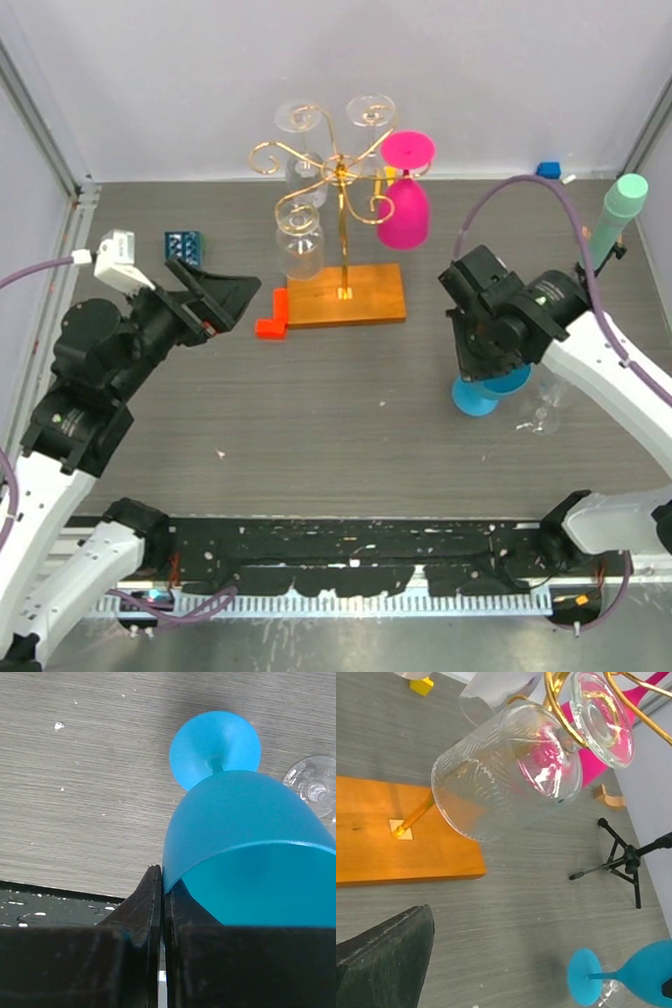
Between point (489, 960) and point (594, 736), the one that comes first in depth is point (594, 736).
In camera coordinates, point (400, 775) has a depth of 22.2 in.
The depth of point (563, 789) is 9.8 in.
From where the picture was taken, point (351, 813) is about 18.6 in away.
